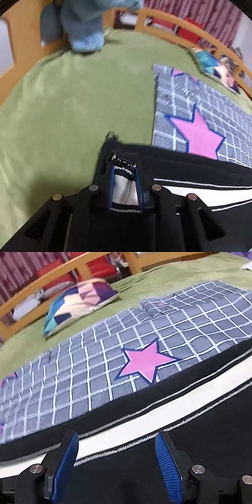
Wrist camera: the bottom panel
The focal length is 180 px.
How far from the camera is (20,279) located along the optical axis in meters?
1.79

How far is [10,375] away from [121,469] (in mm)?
583

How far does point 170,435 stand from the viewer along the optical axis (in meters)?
0.20

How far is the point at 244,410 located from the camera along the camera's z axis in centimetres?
18.2

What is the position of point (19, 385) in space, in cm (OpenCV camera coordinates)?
(-32.2, 1.8, 46.6)

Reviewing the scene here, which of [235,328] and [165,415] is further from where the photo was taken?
[235,328]

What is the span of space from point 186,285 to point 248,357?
1.666ft

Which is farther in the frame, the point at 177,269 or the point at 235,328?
the point at 177,269

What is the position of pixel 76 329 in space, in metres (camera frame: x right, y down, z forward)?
(-0.184, -0.183, 0.630)

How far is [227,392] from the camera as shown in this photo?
203 mm

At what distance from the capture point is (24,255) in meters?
1.60

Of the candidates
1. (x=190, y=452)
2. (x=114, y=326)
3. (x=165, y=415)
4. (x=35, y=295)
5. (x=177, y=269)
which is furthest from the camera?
(x=35, y=295)

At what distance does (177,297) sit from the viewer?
51.2 centimetres

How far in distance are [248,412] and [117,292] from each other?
0.66m

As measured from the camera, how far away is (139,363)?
34.1 centimetres

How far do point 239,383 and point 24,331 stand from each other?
1111mm

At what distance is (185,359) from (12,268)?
2.54 metres

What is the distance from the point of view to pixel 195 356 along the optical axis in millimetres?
304

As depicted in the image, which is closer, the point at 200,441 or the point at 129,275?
the point at 200,441

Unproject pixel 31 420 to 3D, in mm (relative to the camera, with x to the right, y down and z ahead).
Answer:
(-206, 92, 341)

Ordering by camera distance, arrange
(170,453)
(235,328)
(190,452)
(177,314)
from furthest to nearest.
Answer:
(177,314) > (235,328) > (190,452) > (170,453)

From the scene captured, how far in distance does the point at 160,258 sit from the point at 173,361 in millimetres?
927

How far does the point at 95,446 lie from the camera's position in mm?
223
